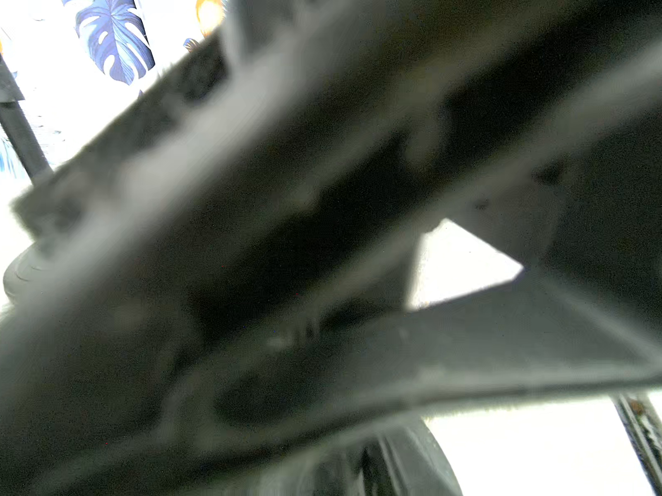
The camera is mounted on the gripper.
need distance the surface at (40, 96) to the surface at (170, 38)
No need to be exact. About 289 millimeters.
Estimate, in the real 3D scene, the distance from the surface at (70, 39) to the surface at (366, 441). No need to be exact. About 726 millimeters.
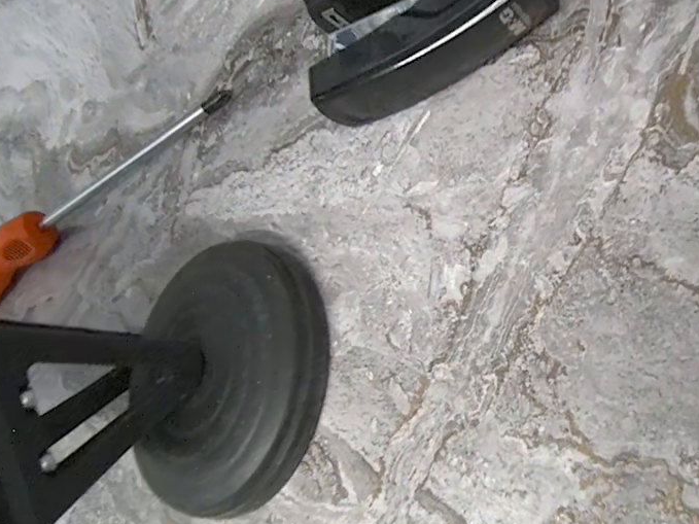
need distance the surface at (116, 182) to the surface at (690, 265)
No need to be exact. About 334 millimeters.
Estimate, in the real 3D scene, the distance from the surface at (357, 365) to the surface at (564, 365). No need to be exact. About 90 millimeters.
